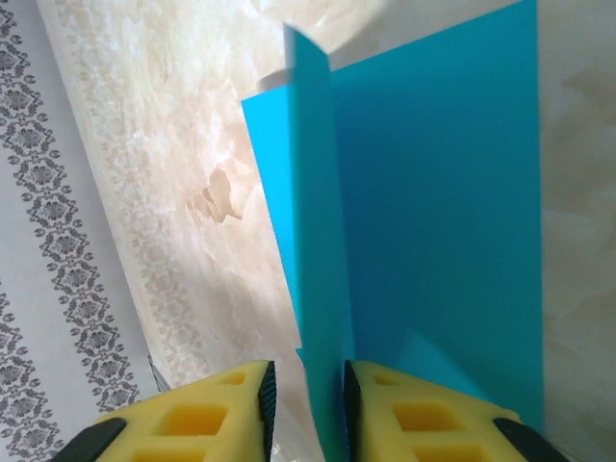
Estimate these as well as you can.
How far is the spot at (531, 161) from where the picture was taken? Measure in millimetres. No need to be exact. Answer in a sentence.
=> The estimated depth of the spot at (531, 161) from the camera is 69 mm.
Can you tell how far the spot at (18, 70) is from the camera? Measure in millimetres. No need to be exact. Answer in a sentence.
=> The spot at (18, 70) lies at roughly 587 mm from the camera.
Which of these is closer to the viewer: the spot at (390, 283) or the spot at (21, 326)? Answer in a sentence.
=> In this photo, of the spot at (390, 283) and the spot at (21, 326), the one closer to the camera is the spot at (390, 283).
